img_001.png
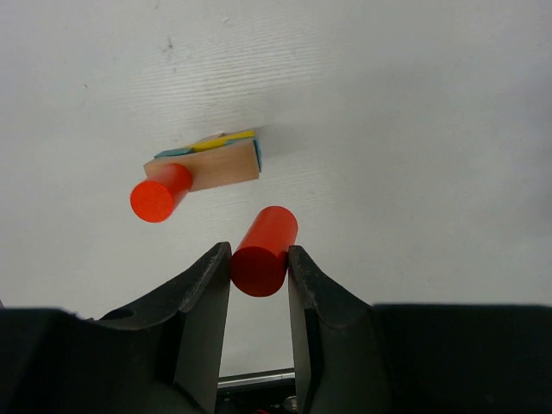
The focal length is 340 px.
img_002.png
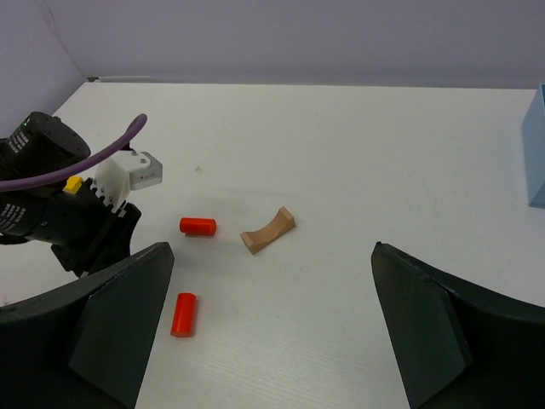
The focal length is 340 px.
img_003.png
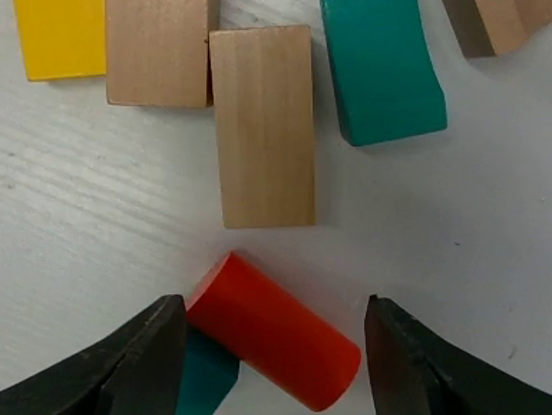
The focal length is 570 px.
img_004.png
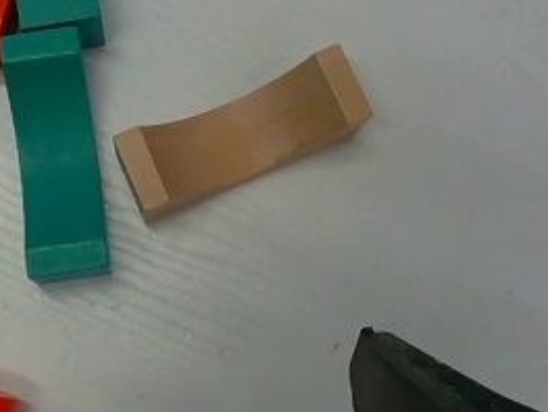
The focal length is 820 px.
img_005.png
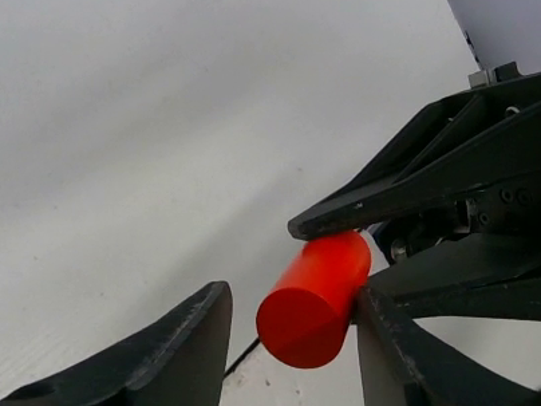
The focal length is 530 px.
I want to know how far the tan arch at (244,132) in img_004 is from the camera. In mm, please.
The camera is 262 millimetres from the tan arch at (244,132) in img_004.
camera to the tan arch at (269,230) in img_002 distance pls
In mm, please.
Its depth is about 476 millimetres.
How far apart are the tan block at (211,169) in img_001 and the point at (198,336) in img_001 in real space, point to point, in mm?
Roughly 160 millimetres in a straight line.
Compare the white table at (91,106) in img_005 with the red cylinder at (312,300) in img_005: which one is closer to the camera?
The red cylinder is closest.
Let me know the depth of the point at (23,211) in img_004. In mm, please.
Estimated at 255 millimetres.
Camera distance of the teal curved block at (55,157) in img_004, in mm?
Approximately 249 millimetres.
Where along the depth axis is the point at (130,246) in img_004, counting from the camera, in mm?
I'd say 258 millimetres.
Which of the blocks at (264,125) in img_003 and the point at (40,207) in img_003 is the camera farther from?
That would be the point at (40,207) in img_003.
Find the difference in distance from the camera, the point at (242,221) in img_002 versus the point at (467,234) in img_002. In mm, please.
Something like 84 millimetres.
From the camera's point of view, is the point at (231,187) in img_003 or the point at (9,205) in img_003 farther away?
Farther: the point at (9,205) in img_003
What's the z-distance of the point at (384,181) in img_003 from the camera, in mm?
About 167 millimetres.
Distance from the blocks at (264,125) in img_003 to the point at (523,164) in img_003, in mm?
They're about 79 millimetres apart.
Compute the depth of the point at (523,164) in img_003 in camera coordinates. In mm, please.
The camera is 166 millimetres from the point at (523,164) in img_003.
